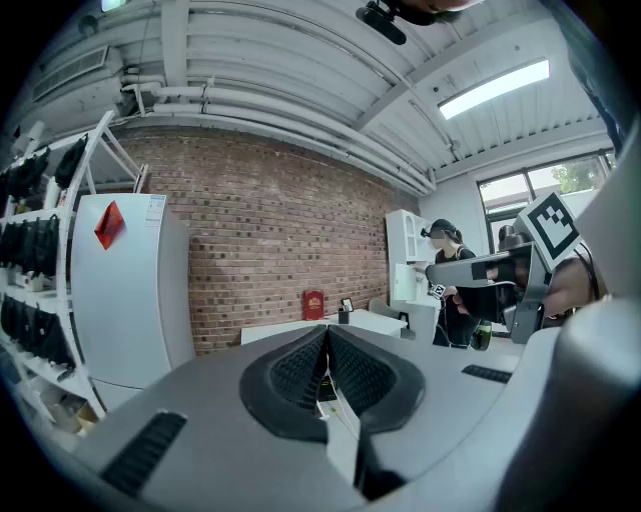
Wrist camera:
Pick the farther one: the point at (237, 288) or the point at (377, 232).
point at (377, 232)
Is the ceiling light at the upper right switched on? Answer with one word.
Yes
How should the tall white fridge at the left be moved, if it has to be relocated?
Keep it upright, with two people
Camera distance of the brick wall seen at (261, 241)? (in m)
1.19
I need to know which is nearer the camera, the point at (242, 183) or the point at (362, 176).
point at (242, 183)
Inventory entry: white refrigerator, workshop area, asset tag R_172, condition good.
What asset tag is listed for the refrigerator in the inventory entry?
R_172
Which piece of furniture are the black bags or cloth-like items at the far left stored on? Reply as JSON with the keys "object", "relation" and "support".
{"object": "black items", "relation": "on", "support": "white shelving rack"}
Please tell me the depth of the point at (445, 199) as seen from the camera. (in m)
2.20
